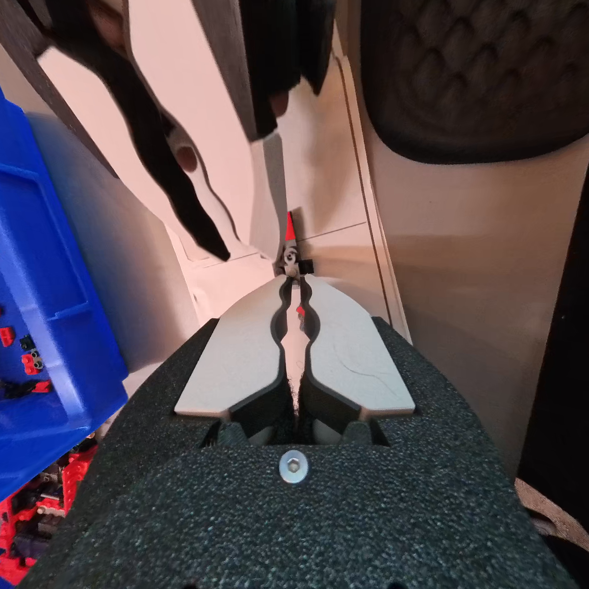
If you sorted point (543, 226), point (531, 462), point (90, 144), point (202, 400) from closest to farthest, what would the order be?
point (202, 400) < point (90, 144) < point (543, 226) < point (531, 462)

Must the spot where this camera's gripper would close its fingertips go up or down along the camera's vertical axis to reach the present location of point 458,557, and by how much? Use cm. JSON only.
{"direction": "down", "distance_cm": 5.0}

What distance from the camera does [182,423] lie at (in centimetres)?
6.2

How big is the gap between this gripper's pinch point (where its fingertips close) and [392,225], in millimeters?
67

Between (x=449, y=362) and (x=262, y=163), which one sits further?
(x=449, y=362)

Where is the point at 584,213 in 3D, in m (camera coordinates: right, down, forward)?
(0.156, -0.044, 0.133)

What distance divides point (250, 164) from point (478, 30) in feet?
0.418

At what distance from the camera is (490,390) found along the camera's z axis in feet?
0.517

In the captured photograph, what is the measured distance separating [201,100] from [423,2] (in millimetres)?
121

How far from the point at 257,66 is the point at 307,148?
0.085 m

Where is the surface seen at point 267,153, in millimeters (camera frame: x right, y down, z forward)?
(-8, -44, 78)

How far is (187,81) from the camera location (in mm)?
68

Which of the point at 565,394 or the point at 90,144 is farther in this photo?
the point at 565,394

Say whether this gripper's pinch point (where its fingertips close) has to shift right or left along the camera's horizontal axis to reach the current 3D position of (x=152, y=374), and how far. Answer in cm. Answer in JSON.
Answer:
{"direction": "left", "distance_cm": 4.2}

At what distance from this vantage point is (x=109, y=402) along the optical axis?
0.144 metres

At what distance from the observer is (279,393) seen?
0.242ft

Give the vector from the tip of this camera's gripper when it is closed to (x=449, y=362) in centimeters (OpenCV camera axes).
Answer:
(9.9, 5.2, 1.3)

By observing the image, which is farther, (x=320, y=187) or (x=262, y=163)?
(x=320, y=187)

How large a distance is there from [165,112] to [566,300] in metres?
0.215

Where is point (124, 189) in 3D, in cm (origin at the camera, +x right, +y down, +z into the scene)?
(-11.0, -6.8, 16.0)

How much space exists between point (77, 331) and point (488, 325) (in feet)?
0.784

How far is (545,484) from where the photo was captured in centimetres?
16.2

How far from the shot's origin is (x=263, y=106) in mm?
69

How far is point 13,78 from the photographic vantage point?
0.506 ft

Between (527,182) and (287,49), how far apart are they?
0.471 ft

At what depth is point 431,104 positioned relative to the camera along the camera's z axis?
119mm

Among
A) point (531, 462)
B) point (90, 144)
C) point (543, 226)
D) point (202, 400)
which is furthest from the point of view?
point (531, 462)
